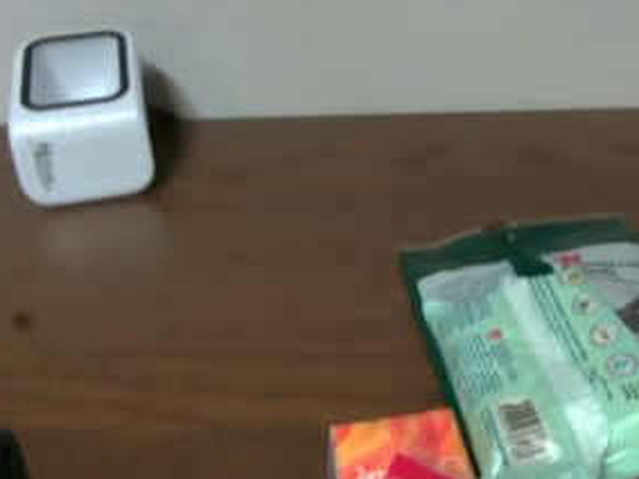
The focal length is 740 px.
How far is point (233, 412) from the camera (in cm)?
33.2
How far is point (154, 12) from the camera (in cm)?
58.4
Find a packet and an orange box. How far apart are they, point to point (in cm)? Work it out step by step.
Packet: at (574, 423), depth ≈ 25.9 cm
Orange box: at (418, 434), depth ≈ 28.1 cm
Difference in the image plane ≈ 5.5 cm
Depth difference = 28.1 - 25.9 = 2.2 cm
Distance = √(difference in the image plane² + depth difference²) = √(5.5² + 2.2²) = 5.9 cm
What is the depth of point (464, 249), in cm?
42.6
